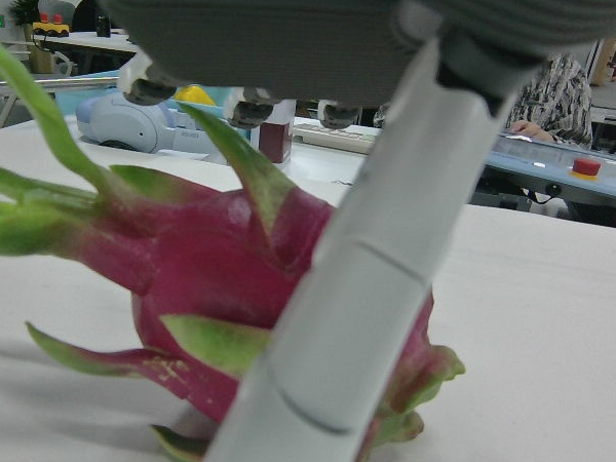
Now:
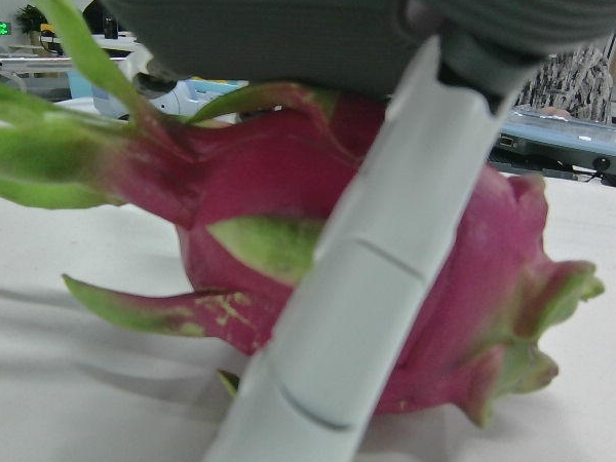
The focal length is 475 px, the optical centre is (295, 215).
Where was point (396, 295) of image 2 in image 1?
moved
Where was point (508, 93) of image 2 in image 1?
on the gripper
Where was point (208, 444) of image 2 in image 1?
out of view
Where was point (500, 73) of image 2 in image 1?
on the gripper
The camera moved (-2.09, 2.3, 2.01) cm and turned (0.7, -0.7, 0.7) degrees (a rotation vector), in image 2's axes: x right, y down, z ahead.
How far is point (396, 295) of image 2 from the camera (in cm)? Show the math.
Same point in image 1: it moved, so can't triangulate
Depth ≈ 6.7 cm
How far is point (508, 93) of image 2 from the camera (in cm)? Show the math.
Same point in image 1: it moves with the camera, so can't triangulate
Depth ≈ 6.9 cm
